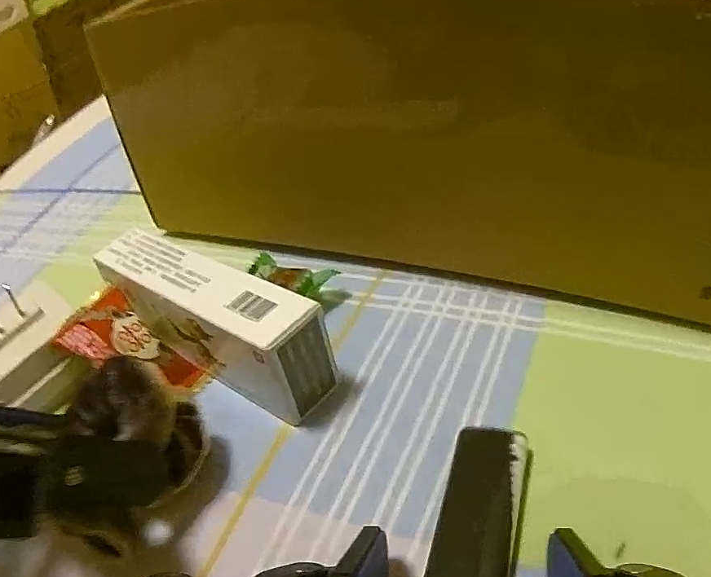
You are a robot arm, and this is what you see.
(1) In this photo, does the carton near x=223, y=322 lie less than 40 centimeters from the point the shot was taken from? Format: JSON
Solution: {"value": true}
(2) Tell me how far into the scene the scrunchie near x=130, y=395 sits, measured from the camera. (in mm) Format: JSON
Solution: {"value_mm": 177}
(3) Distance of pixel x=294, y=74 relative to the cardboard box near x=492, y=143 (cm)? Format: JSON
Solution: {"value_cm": 8.3}
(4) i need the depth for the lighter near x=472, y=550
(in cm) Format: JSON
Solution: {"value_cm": 15.5}
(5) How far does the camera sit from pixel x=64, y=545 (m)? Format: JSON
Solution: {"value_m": 0.191}
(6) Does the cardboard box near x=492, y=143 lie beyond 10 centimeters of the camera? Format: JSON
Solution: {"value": true}
